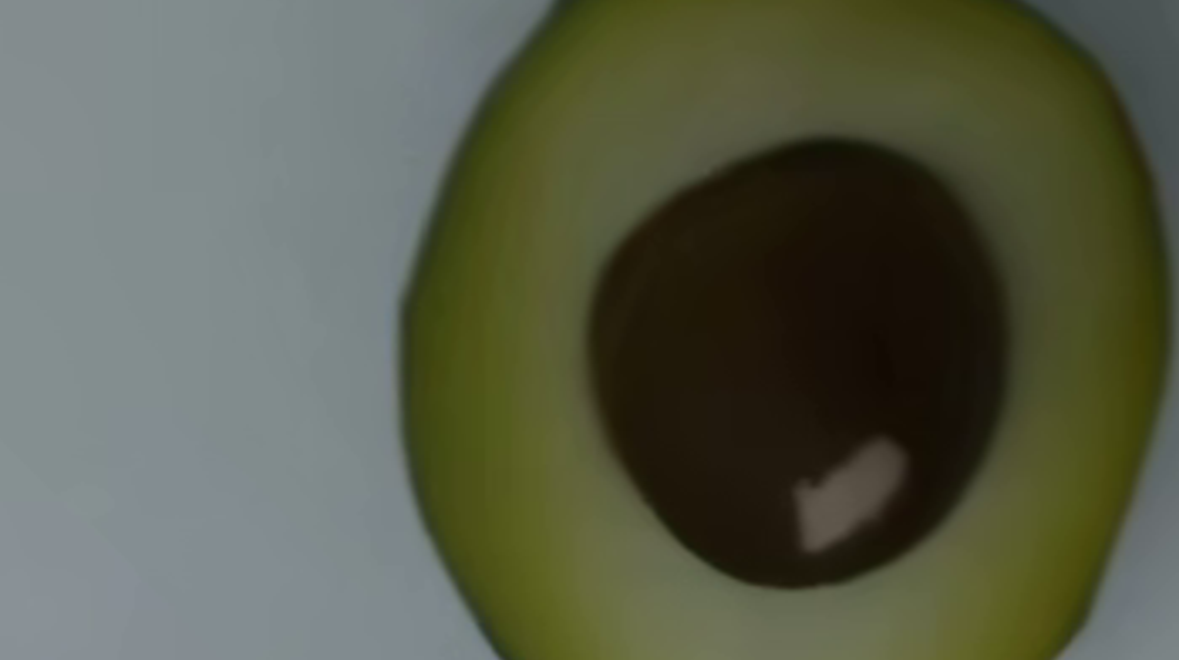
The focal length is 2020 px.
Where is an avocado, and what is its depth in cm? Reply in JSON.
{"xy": [786, 321], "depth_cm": 17.2}
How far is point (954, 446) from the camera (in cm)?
16.8
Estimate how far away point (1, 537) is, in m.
0.26
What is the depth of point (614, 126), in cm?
18.3
